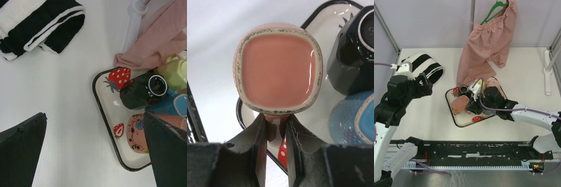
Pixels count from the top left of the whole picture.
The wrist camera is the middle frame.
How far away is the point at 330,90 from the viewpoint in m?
0.257

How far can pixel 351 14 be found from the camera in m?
0.273

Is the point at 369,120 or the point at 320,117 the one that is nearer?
the point at 369,120

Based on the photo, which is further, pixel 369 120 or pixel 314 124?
pixel 314 124

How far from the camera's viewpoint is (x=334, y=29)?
27.6 centimetres

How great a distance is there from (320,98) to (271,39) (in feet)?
0.594

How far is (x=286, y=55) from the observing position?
0.313 feet

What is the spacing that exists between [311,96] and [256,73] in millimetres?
35

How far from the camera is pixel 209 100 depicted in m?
0.296

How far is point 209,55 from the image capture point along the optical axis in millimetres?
316

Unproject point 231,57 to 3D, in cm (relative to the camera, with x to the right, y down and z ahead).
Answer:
(-8.9, -6.5, 30.4)

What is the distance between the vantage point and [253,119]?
10.64 inches

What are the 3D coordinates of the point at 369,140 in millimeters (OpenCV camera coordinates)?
(74, 39, 140)

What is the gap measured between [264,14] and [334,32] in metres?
0.131

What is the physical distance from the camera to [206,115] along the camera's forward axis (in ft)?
0.959

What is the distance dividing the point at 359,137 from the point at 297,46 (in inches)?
3.92

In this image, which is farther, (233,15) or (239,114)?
(233,15)
